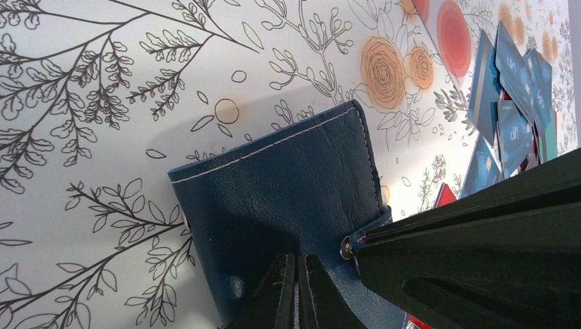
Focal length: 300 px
Looking at this photo, what's the depth of the point at 244,100?
Answer: The distance from the camera to the point at 244,100 comes out to 0.107 metres.
What's the difference between how far the point at 323,150 is and how far the point at 70,186 is from the camera?
Answer: The point at 323,150 is farther from the camera than the point at 70,186 by 0.029 metres.
From the camera, how far is the point at 121,16?
Answer: The estimated depth of the point at 121,16 from the camera is 0.083 metres.
